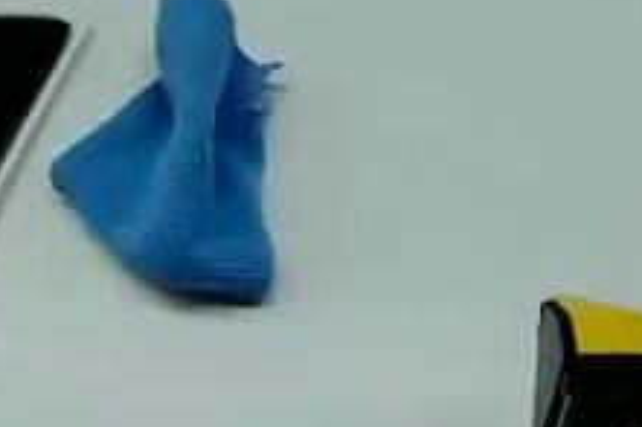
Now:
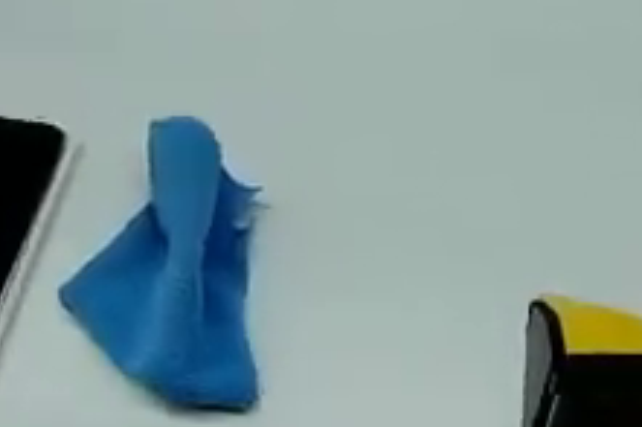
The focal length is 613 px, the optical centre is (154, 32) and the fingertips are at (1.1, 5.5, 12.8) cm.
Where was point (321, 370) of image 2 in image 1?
[343, 267]
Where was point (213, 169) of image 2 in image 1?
[226, 40]
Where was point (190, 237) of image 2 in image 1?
[199, 103]
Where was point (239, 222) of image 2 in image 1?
[255, 102]
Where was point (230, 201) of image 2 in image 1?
[244, 78]
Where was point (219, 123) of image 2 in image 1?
out of view
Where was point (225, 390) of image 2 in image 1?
[235, 265]
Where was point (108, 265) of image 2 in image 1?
[107, 142]
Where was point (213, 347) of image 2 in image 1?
[224, 220]
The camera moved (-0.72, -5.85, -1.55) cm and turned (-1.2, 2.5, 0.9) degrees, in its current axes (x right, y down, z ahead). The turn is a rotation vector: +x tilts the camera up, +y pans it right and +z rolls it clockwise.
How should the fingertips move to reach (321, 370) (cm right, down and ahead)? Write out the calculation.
Same point in image 1: (343, 267)
Lens distortion: too large to triangulate
Estimated depth ≈ 19.8 cm
Right of the camera ≈ 6.2 cm
Down from the camera ≈ 12.7 cm
Offset = (right, down, depth) − fingertips = (6.2, 12.7, 19.8) − (1.1, 5.5, 12.8) = (5.1, 7.2, 7.0) cm
Between the fingers? no
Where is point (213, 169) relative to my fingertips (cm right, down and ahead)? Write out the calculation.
Same point in image 1: (226, 40)
Lens distortion: small
Without the rotation = (226, 40) rotated by (1.2, -2.5, -0.9) degrees = (199, 26)
Disparity in y = 26 − 169 = -143 px
Pixels from centre = 26 − 32 = -6 px
Depth = (focal length × move down − pixels from centre × move ahead) ÷ disparity = (613 × (-5.85) − (-6) × (-1.55)) ÷ (-143) = (-3586.05 − 9.3) ÷ (-143) = -3595.35 ÷ (-143) = 25.1 cm
Right of the camera ≈ 2.5 cm
Down from the camera ≈ 5.8 cm
Offset = (right, down, depth) − fingertips = (2.5, 5.8, 25.1) − (1.1, 5.5, 12.8) = (1.4, 0.3, 12.3) cm
Between the fingers? no
